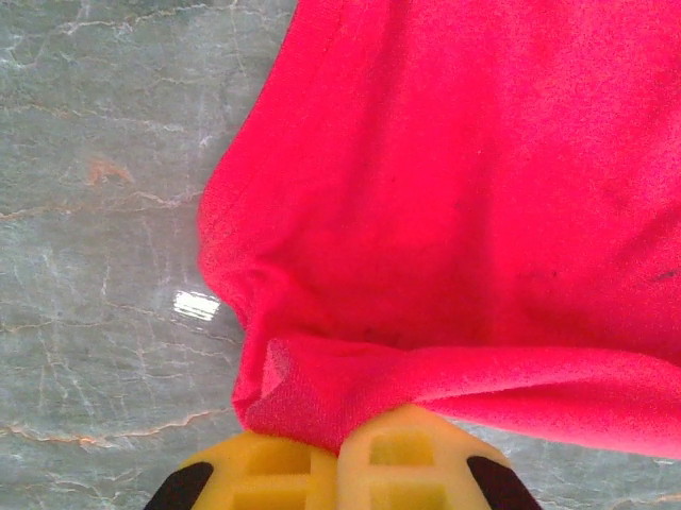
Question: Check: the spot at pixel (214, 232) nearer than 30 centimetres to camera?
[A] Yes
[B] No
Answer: [A]

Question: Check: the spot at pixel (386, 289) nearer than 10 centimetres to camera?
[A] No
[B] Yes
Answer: [A]

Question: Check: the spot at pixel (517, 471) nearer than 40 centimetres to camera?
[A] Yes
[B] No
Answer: [A]

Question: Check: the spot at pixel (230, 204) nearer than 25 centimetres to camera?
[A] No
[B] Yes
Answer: [B]

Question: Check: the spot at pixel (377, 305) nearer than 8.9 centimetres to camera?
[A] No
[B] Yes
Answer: [A]

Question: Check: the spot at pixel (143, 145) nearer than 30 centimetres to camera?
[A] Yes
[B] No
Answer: [A]

